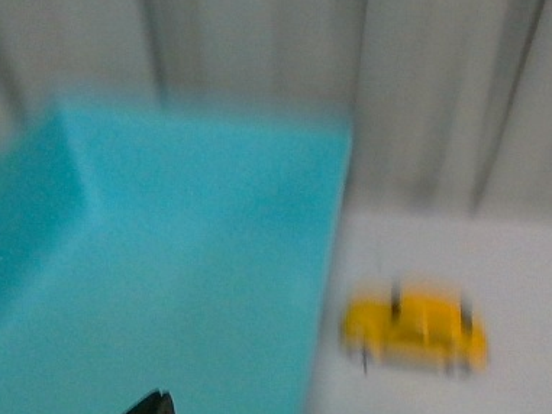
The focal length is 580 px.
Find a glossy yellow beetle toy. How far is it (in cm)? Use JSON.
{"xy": [415, 323], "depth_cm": 39.6}
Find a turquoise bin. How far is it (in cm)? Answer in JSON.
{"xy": [109, 217], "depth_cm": 46.7}
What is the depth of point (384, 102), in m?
0.494
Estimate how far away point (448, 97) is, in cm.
48.8
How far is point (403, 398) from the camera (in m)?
0.366
